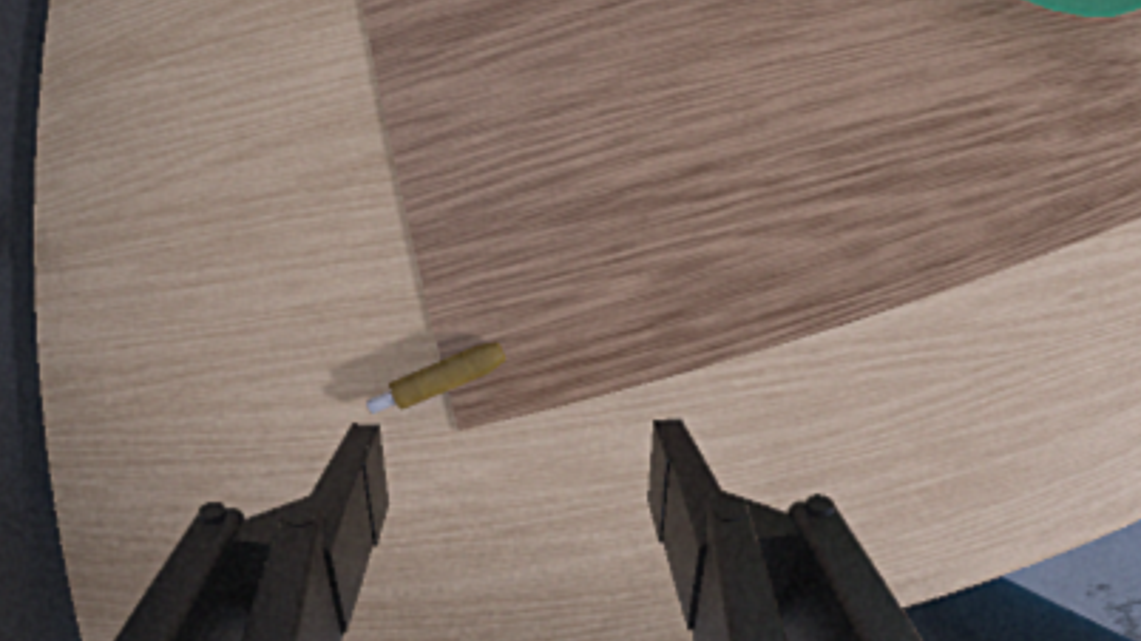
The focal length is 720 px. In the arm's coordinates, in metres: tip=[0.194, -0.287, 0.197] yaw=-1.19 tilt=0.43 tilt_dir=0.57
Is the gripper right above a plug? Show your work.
Plug: at (438, 378)
Spot straight below the gripper: (548, 420)
Gap right in the image ≈ -0.037 m
Gap up in the image ≈ 0.016 m
Image right, in the arm's axes = (cos(yaw), sin(yaw)) = (cos(-1.19), sin(-1.19)) = (0.372, -0.928)
Image up, in the arm's axes = (-sin(yaw), cos(yaw)) = (0.928, 0.372)
Move = gap right × image right + gap up × image up = -0.037 × (0.372, -0.928) + 0.016 × (0.928, 0.372) = (0.001, 0.040) m
Goal = tip + move = (0.194, -0.287) + (0.001, 0.040) = (0.195, -0.247) m
Distance to move = √(0.001² + 0.040²) = 0.040 m
Lined up (within 0.02 m)? 0.040 ≥ 0.02, so no
